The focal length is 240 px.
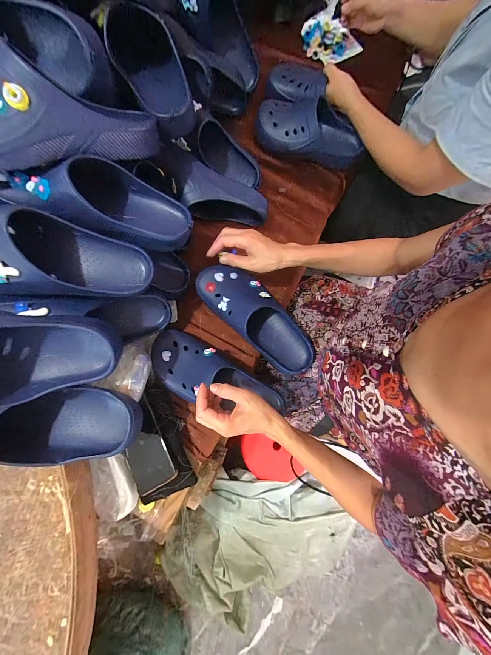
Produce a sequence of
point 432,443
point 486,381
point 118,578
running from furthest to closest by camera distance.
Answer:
point 118,578
point 432,443
point 486,381

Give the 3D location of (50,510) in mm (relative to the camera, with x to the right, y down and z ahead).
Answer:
(-352, 331, 442)

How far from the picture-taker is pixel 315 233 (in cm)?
59.2

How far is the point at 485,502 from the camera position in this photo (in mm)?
166

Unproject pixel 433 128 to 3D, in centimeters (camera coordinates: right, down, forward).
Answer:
(36.5, -38.6, 47.5)

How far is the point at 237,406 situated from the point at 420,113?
0.676 metres

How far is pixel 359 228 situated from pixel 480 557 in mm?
707

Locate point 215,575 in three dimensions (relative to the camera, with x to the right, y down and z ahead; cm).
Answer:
(-10.6, 86.6, 85.4)

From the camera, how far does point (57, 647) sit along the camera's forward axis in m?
0.404

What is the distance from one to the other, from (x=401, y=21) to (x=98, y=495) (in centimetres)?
125.6

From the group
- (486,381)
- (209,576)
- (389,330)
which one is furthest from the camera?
(209,576)

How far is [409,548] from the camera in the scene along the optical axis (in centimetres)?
21.8

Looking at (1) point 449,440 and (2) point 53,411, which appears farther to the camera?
(2) point 53,411

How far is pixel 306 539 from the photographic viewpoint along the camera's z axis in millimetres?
905

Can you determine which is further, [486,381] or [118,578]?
[118,578]

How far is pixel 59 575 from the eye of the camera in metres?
0.423

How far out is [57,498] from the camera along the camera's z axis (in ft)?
1.455

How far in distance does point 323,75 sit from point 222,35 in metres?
0.263

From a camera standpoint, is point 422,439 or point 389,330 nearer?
point 422,439

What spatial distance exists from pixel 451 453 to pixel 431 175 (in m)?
0.556

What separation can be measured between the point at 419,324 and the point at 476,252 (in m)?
0.087

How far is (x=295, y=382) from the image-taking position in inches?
21.49

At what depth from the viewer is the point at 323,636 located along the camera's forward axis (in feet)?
3.368
